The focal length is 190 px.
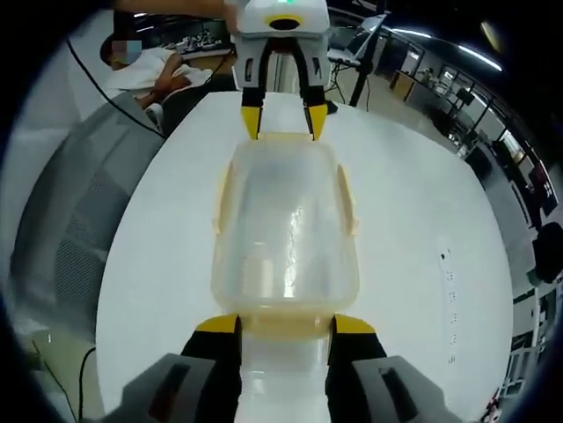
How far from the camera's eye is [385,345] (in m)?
0.18

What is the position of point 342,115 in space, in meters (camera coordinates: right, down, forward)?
(0.168, -0.308, 0.435)

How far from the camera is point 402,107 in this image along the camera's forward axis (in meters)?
2.58

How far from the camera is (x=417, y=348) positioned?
0.579ft

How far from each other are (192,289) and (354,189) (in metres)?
0.29

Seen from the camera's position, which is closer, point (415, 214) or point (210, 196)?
point (210, 196)

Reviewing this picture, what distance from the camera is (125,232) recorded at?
21.8 centimetres

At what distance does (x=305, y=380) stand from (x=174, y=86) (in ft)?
3.78

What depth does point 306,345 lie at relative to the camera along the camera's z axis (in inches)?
7.11

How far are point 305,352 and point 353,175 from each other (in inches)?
11.63

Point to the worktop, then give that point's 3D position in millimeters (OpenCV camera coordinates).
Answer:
(413, 256), at (216, 50, 250)

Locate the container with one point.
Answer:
(282,224)

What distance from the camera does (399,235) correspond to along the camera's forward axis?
0.27 m

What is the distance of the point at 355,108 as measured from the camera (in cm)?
48.0

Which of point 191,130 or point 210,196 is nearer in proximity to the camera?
point 210,196

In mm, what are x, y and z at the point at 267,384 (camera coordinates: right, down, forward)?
(-17, 181, 153)

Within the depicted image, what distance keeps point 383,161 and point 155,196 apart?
1.515 ft

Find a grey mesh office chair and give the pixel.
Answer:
(61, 238)

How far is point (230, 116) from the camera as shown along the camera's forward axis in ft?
1.24

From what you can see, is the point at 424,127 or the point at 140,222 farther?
the point at 424,127
